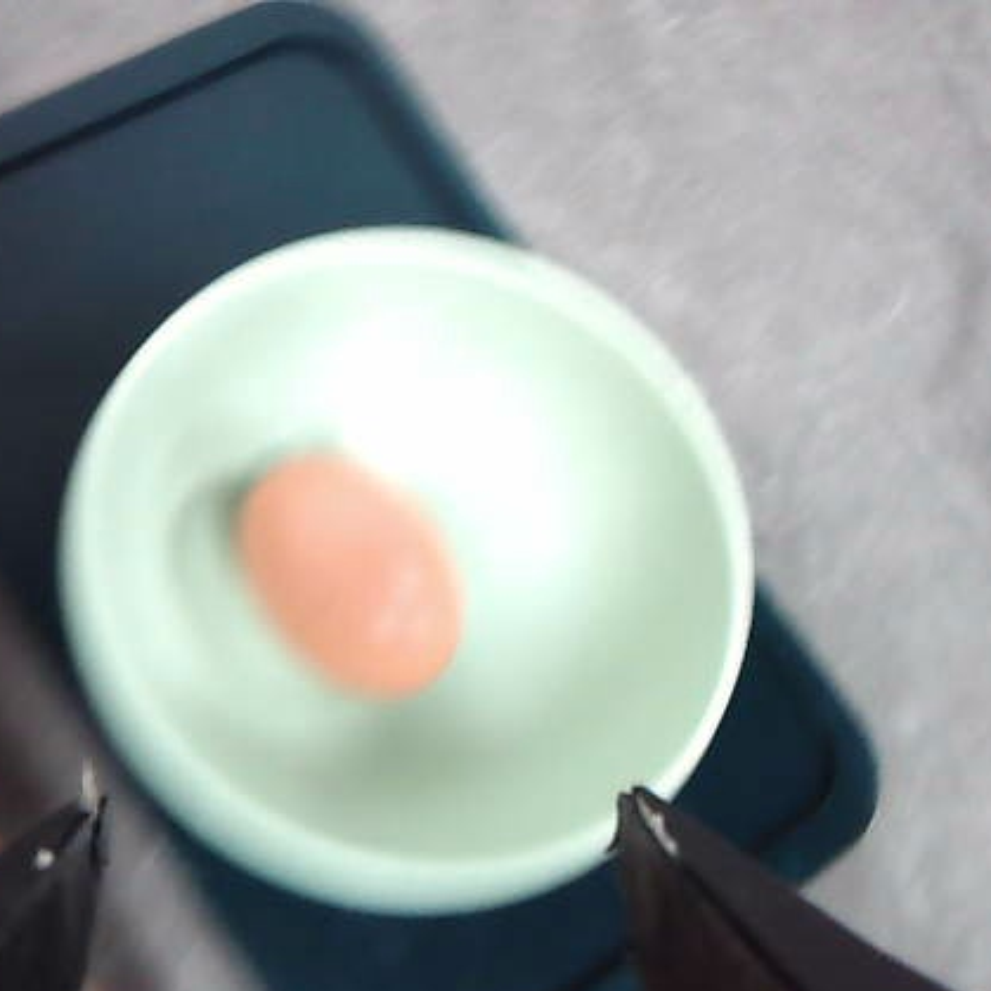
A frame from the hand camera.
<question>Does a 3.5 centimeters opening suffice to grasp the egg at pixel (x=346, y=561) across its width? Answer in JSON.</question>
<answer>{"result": false}</answer>
